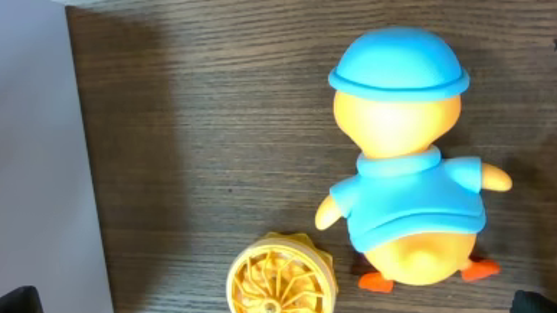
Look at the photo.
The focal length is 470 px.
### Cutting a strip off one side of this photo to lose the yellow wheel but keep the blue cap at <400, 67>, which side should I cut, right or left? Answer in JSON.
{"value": "left"}

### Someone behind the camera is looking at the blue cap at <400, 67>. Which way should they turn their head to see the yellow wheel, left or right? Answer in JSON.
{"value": "left"}

